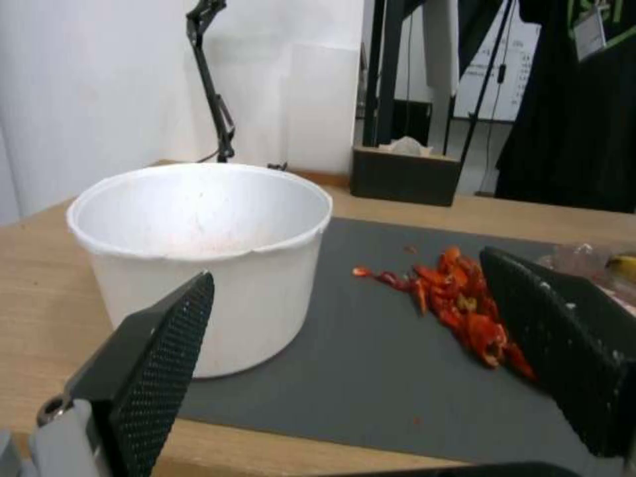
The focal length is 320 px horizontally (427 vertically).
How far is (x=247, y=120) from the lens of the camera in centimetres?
79.5

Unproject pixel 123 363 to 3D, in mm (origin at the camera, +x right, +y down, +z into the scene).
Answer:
(-45, 21, 73)

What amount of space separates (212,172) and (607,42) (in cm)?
127.9

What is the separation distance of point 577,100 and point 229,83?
112.8cm

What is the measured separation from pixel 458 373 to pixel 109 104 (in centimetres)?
90.8

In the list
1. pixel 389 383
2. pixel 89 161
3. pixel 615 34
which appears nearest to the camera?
pixel 389 383

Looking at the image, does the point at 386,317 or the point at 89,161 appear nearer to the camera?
the point at 386,317

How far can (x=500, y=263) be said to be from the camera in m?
0.11

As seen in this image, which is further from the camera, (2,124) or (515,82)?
(515,82)

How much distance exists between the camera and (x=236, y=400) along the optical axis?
0.803 feet

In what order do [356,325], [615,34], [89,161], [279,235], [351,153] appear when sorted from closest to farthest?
[356,325]
[279,235]
[351,153]
[89,161]
[615,34]

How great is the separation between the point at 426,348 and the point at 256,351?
0.541ft

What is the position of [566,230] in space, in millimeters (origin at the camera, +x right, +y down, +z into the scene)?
(505, -18, 649)

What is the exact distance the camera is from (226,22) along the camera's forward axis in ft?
2.43

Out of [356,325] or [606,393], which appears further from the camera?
[356,325]

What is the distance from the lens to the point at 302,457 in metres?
0.21

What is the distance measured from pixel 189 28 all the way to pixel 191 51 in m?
0.08

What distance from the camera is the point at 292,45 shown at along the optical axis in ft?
2.42

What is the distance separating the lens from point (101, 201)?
0.29 metres

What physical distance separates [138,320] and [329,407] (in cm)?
19.0

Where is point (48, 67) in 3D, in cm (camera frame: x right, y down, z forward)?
(-67.3, -32.6, 79.2)

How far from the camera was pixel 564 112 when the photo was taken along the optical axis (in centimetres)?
109.8

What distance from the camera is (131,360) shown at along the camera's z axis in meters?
0.07
